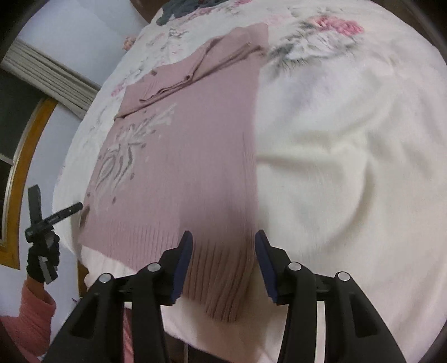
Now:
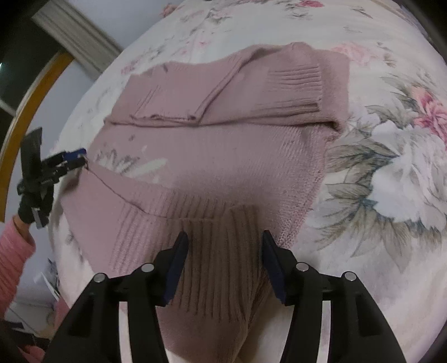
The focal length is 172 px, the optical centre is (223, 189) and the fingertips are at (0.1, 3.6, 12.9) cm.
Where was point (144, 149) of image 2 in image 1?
[158, 109]
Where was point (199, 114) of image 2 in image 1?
[191, 74]
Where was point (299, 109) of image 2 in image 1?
[241, 50]
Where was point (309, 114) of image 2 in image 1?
[246, 50]
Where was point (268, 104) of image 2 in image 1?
[226, 56]
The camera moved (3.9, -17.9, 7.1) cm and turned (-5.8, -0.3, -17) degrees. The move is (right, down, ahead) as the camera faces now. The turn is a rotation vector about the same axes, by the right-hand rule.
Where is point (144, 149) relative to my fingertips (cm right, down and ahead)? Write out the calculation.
Same point in image 1: (158, 109)
Lens distortion: too large to triangulate
Depth ≈ 23.0 cm
Right of the camera ≈ -11.7 cm
Down from the camera ≈ -5.9 cm
From the fingertips = (right, down, depth) - fingertips = (-11.7, -5.9, 23.0) - (0.1, 3.6, 12.9) = (-11.8, -9.5, 10.1) cm
Between the fingers? no
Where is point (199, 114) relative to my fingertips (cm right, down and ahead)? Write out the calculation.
Same point in image 1: (191, 74)
Lens distortion: too large to triangulate
Depth ≈ 19.7 cm
Right of the camera ≈ -3.0 cm
Down from the camera ≈ -9.3 cm
From the fingertips = (right, down, depth) - fingertips = (-3.0, -9.3, 19.7) - (0.1, 3.6, 12.9) = (-3.1, -12.9, 6.8) cm
Between the fingers? no
